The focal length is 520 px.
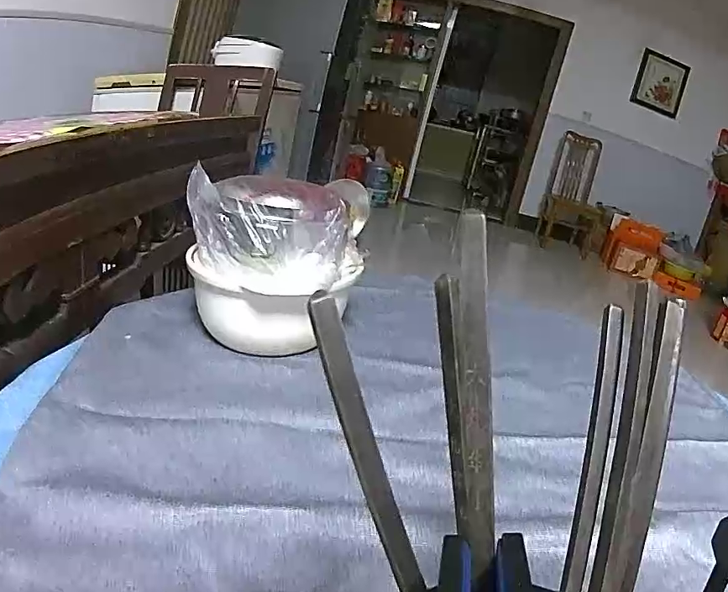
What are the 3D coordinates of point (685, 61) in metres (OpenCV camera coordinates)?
(2.710, -2.364, 3.729)

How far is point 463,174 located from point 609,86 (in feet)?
5.592

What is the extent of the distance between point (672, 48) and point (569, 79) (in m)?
1.043

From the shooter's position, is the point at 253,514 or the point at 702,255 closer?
the point at 253,514

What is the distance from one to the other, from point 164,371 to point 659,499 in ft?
1.488

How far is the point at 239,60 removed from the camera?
2.137 metres

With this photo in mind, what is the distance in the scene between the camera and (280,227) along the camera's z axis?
453 millimetres

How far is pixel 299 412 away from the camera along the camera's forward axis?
0.416 m

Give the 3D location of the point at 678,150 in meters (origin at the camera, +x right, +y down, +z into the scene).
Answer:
(2.762, -1.515, 4.020)

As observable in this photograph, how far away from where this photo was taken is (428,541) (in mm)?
297

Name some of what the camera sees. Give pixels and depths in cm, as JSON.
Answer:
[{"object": "grey cloth", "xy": [182, 513], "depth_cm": 29.2}, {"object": "white bowl", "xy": [260, 311], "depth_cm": 46.2}]

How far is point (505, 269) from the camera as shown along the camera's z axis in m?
3.247

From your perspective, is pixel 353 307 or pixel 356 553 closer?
pixel 356 553

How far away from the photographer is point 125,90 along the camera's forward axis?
5.062 ft

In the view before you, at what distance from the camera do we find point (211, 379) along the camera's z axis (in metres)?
0.446

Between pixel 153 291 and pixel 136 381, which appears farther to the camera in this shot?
pixel 153 291

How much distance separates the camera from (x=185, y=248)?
779 millimetres

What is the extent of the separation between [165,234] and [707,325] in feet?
11.609
